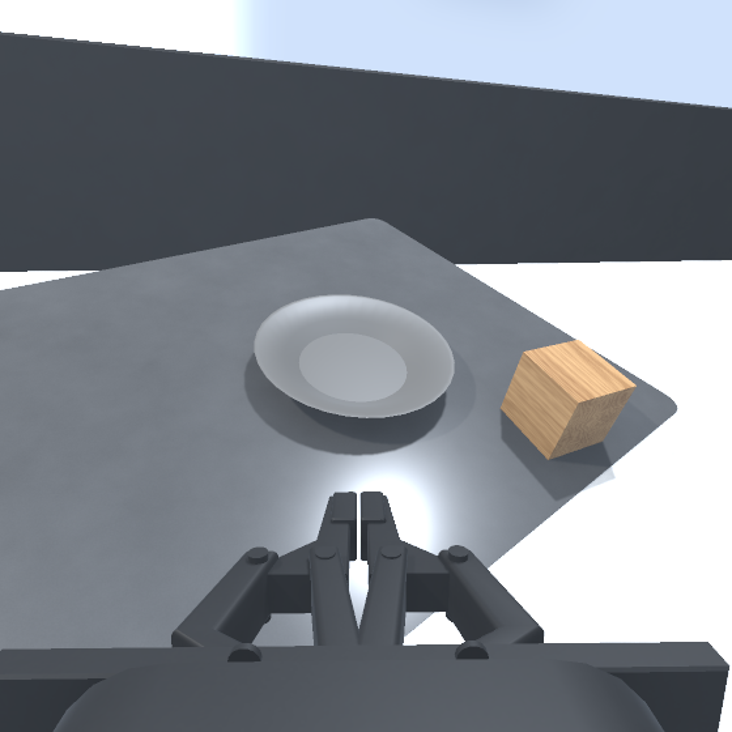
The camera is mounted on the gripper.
What's the camera's distance to the plate at (354, 356) in inches?
=> About 14.9 inches
Compute the depth of the cube at (565, 398) in camera coordinates. Measure in inches.
=> About 12.0 inches
If I'm looking through this camera, how far away is pixel (12, 249) in inches?
=> About 29.1 inches
Please tell me whether pixel (435, 519) or pixel (113, 130) is farther from the camera.
=> Pixel (113, 130)
